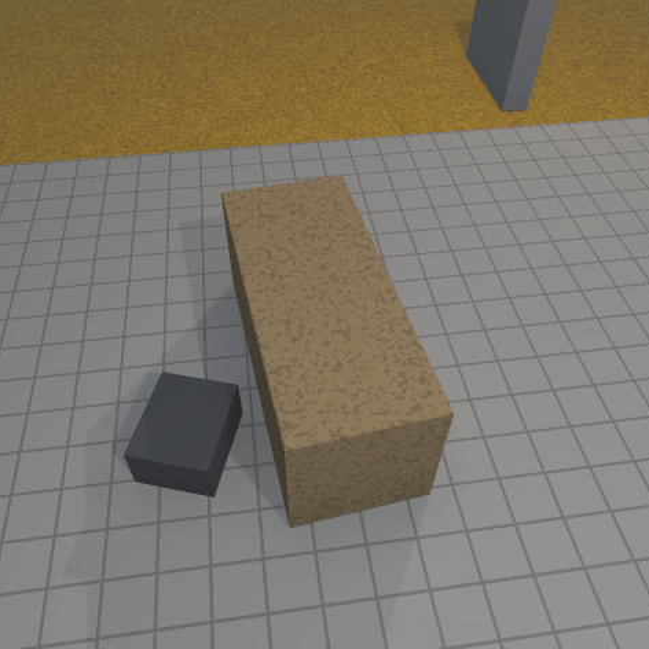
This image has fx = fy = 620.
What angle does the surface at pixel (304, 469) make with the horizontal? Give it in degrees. 90
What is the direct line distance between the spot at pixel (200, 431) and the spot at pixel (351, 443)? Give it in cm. 10
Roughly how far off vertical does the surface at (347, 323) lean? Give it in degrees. 90
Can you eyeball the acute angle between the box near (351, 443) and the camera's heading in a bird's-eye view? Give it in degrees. 15
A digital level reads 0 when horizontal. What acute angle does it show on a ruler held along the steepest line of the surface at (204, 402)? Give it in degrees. 0
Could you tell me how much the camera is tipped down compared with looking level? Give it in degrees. 49
